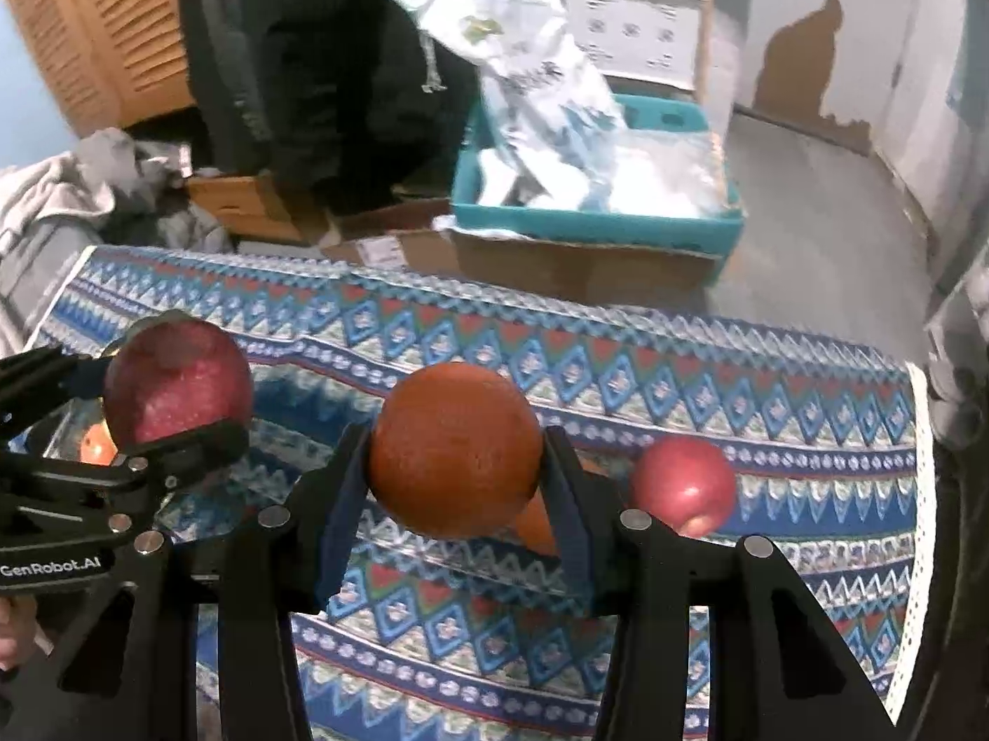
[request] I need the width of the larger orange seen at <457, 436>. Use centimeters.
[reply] 4.0
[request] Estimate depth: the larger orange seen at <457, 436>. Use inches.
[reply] 3.6
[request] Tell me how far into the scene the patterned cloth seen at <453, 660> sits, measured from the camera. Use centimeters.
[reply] 22.1
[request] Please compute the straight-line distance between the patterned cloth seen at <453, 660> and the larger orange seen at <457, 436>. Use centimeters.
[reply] 23.2
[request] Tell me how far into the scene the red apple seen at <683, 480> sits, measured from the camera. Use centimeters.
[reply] 21.9
